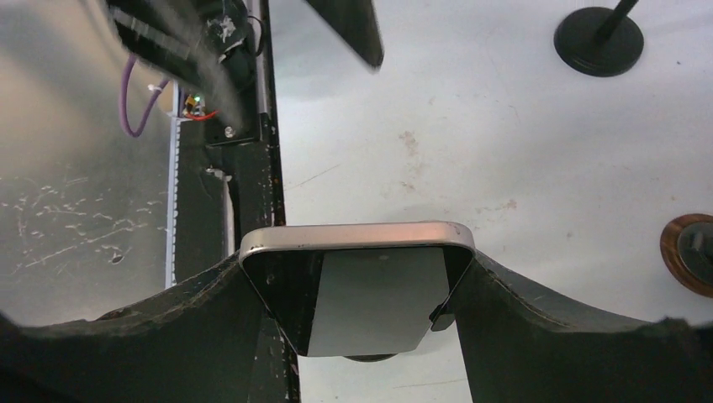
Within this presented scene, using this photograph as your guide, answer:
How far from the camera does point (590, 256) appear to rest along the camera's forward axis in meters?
0.402

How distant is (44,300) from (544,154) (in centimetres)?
61.3

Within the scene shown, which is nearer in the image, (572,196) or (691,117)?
(572,196)

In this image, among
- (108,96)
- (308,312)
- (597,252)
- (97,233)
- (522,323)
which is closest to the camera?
(522,323)

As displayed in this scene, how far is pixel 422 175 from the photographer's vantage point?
0.445 meters

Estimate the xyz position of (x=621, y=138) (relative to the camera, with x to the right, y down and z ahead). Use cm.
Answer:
(33.0, -8.1, 45.1)

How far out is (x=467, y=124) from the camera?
467 millimetres

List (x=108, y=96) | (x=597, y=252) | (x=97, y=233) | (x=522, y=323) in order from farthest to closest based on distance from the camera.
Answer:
(x=108, y=96), (x=97, y=233), (x=597, y=252), (x=522, y=323)

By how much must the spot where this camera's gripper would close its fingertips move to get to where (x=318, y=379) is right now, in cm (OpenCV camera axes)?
(-4.2, 16.5, 22.1)

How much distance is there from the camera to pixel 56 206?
44.7cm

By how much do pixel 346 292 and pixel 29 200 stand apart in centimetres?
53.1

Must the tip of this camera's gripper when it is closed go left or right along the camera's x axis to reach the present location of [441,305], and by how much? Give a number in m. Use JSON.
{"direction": "right", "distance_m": 0.031}

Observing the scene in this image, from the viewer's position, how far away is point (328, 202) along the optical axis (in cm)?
43.8

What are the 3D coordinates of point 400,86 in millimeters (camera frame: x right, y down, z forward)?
(56, -157, 492)

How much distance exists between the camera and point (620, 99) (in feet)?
1.545

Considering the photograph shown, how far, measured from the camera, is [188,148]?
0.466m

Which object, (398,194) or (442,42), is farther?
(442,42)

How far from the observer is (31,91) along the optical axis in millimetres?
514

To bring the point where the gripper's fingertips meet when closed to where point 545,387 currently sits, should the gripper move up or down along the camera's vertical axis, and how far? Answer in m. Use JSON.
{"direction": "down", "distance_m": 0.018}

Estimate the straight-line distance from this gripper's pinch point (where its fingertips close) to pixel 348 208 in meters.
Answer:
0.285

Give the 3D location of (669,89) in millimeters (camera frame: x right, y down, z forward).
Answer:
(410, -149, 473)

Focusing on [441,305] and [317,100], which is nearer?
[441,305]

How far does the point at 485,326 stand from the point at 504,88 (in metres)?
0.455

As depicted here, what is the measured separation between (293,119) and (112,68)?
0.959 ft

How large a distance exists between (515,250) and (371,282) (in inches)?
13.40

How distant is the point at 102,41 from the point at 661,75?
805 millimetres

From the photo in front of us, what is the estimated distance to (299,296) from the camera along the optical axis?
12.1 cm
